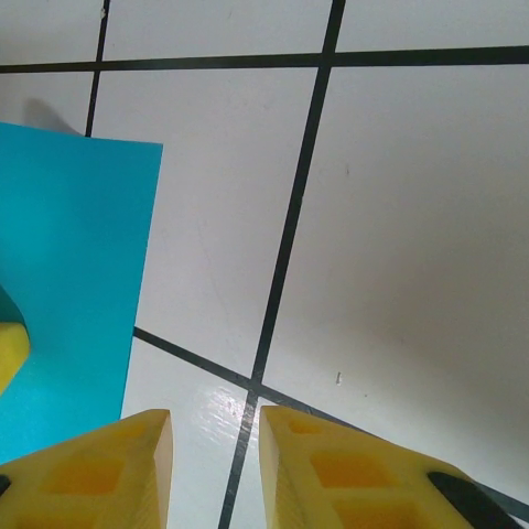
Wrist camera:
Is the gripper more to the left than the teal paper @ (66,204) is? (yes/no)
no

Need depth of the teal paper from the camera. I need it in centimeters.
18.7 centimetres

Is the teal paper higher or lower than the gripper's aim point in the wrist camera, and by what distance (centimeters)?
1.4 centimetres up

